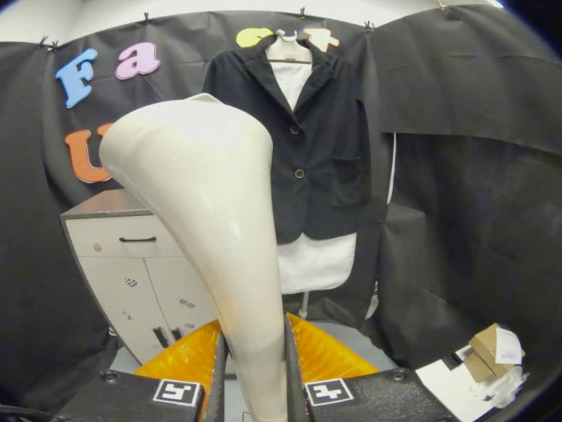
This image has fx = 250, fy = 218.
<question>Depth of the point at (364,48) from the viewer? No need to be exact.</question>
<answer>1004 millimetres</answer>
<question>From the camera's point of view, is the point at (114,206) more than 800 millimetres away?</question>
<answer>no</answer>
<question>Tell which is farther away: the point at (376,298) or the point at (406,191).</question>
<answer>the point at (376,298)</answer>
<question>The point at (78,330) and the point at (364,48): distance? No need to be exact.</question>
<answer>2317 millimetres</answer>
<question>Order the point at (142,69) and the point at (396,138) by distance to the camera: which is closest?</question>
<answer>the point at (142,69)</answer>
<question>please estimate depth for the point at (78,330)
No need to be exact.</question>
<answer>766 millimetres</answer>
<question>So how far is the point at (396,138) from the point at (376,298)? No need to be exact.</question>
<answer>1058 millimetres</answer>
